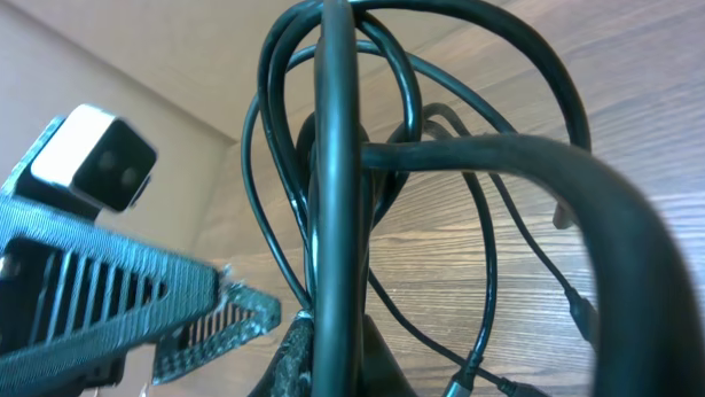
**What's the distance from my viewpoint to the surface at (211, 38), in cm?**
The depth is 77.1 centimeters.

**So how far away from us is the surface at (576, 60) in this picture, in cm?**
It's roughly 46.8 centimeters from the lens.

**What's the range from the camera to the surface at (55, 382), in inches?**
Maybe 4.1 inches.

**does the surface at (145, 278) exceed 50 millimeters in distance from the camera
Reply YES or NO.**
YES

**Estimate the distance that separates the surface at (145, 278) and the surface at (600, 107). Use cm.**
It comes to 48.3 centimeters.

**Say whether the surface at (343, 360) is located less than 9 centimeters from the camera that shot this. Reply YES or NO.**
YES

